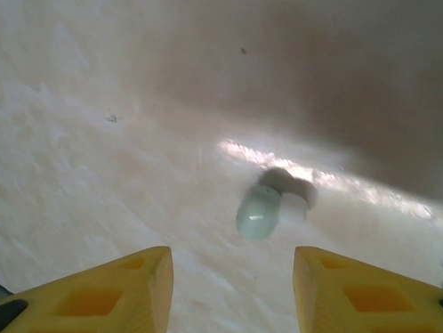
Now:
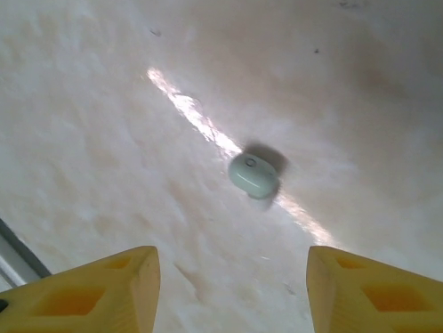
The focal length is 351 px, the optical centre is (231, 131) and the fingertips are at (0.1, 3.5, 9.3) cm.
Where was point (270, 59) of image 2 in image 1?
[210, 86]
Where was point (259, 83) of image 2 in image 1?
[216, 115]
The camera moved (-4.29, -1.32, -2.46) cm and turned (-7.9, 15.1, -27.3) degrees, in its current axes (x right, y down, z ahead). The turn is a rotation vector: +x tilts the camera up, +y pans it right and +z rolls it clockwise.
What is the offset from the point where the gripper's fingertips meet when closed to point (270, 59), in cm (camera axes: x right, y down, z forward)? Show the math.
In image 1: (210, 86)
Lens distortion: small
Corrected for the turn = (210, 86) rotated by (7.9, -15.1, 27.3) degrees = (152, 6)
Shift in x = 152 - 270 = -118 px
Pixels from centre = 152 - 231 = -79 px
Depth = (focal length * move right - pixels from centre * move ahead) / shift = (351 * (-4.29) - (-79) * (-2.46)) / (-118) = (-1505.79 - 194.34) / (-118) = -1700.13 / (-118) = 14.4 cm
Right of the camera = (x - centre x) * depth / focal length = (270 - 231) * 14.4 / 351 = 1.6 cm
Down from the camera = (y - centre y) * depth / focal length = (59 - 131) * 14.4 / 351 = -3.0 cm
From the fingertips = (right, down, depth) - fingertips = (1.6, -3.0, 14.4) - (0.1, 3.5, 9.3) = (1.5, -6.5, 5.1) cm
Would closing now pinch that exact spot? no
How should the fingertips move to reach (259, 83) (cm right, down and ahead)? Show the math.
In image 1: (216, 115)
Lens distortion: small
Corrected for the turn = (216, 115) rotated by (7.9, -15.1, 27.3) degrees = (144, 38)
Shift in x = 144 - 259 = -115 px
Pixels from centre = 144 - 231 = -87 px
Depth = (focal length * move right - pixels from centre * move ahead) / shift = (351 * (-4.29) - (-87) * (-2.46)) / (-115) = (-1505.79 - 214.02) / (-115) = -1719.81 / (-115) = 15.0 cm
Right of the camera = (x - centre x) * depth / focal length = (259 - 231) * 15.0 / 351 = 1.2 cm
Down from the camera = (y - centre y) * depth / focal length = (83 - 131) * 15.0 / 351 = -2.1 cm
From the fingertips = (right, down, depth) - fingertips = (1.2, -2.1, 15.0) - (0.1, 3.5, 9.3) = (1.1, -5.6, 5.7) cm
Would closing now pinch that exact spot? no
